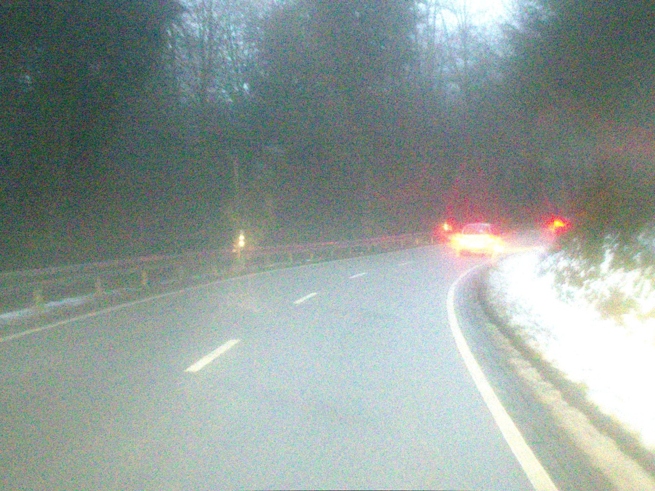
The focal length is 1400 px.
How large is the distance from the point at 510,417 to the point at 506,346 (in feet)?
24.7

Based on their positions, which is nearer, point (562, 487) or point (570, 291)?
point (562, 487)

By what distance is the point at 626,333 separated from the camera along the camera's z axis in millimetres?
17405

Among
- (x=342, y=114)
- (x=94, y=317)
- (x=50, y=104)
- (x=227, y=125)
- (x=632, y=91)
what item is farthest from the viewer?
(x=342, y=114)

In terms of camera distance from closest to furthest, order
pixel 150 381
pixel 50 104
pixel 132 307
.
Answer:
pixel 150 381
pixel 132 307
pixel 50 104

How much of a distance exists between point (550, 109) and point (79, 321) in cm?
4136

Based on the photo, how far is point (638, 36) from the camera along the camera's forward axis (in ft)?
140

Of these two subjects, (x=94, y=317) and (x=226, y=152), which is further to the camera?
(x=226, y=152)

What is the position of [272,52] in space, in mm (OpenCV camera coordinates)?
(-2175, -7648, 55803)

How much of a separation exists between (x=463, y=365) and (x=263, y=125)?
42.8 meters

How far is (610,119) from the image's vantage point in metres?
41.9

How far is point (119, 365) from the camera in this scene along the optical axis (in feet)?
49.2

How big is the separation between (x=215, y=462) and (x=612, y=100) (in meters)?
34.2

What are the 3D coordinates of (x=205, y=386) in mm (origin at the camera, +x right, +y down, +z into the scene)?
(-1129, 1296, 13027)

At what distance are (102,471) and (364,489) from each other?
1633 millimetres

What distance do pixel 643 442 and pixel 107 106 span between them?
108 feet

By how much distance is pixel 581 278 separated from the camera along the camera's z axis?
2779 centimetres

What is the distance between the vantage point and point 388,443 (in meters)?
10.1

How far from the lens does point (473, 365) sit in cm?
1580

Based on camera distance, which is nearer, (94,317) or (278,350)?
(278,350)

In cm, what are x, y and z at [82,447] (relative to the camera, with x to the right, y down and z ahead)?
(-165, 136, 949)

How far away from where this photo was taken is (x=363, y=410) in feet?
38.5

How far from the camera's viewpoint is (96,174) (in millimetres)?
36004
